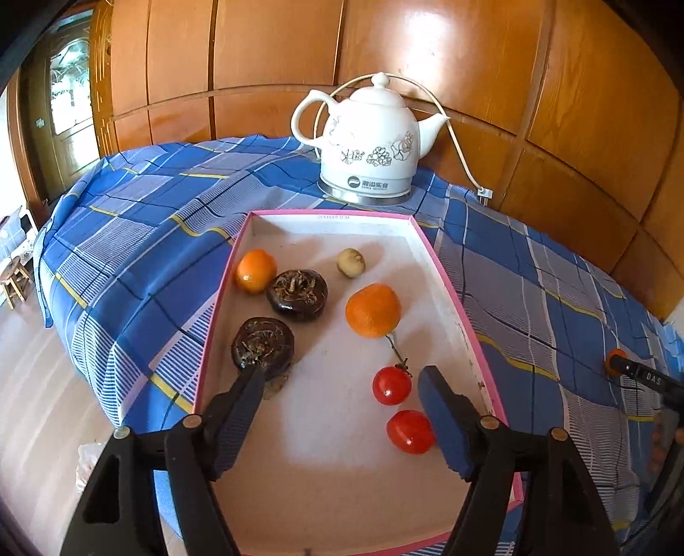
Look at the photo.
camera frame: the location of the white floral kettle at column 371, row 143 relative to the tray at column 319, row 479, as left/right, up/down, forward/back distances? right 53 millimetres, up 305 millimetres, forward 168 millimetres
With respect to the white floral kettle, where is the orange at column 374, row 309 in depth from the camera: closer or farther? closer
Is the orange at column 374, row 309 narrower than a width of 80 millimetres? yes
Is the white floral kettle located up or down from the orange at column 374, row 309, as seen in the picture? up
